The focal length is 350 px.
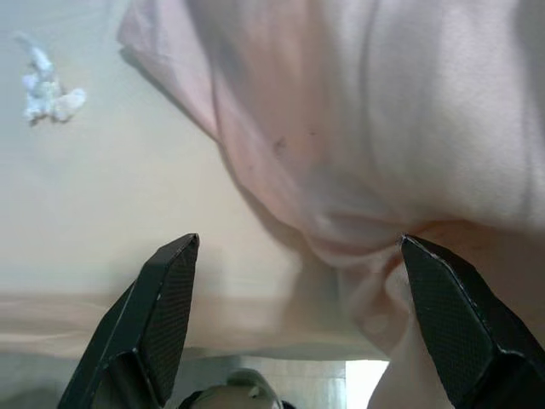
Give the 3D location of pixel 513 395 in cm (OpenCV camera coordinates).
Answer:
(4.8, 3.9, 6.8)

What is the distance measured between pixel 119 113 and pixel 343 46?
0.203 metres

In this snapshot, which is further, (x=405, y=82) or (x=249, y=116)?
(x=249, y=116)

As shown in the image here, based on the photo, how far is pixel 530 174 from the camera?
7.2 cm

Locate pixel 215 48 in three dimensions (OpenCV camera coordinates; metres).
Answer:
(-0.036, -0.097, 0.221)

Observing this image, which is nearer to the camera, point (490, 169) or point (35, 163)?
point (490, 169)

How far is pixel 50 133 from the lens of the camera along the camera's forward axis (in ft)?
0.824

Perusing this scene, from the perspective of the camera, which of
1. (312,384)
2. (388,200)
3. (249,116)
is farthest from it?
(312,384)

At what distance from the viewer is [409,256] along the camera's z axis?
10.1 centimetres

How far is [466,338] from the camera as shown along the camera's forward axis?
76 mm

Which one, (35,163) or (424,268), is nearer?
(424,268)

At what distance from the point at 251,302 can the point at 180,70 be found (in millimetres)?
161

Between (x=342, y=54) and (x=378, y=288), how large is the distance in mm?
88

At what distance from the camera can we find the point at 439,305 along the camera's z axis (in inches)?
3.44

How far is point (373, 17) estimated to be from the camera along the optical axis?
0.283ft

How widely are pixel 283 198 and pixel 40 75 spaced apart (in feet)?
0.748

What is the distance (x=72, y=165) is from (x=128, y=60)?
0.307ft

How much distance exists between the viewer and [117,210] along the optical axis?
0.222m

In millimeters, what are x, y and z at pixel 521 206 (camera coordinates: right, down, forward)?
(57, 1, 78)

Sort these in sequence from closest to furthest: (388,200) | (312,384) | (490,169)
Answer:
(490,169) → (388,200) → (312,384)

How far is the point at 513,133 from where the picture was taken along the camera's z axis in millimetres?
70

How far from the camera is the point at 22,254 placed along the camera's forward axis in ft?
0.708

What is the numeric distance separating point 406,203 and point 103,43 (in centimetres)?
27.9
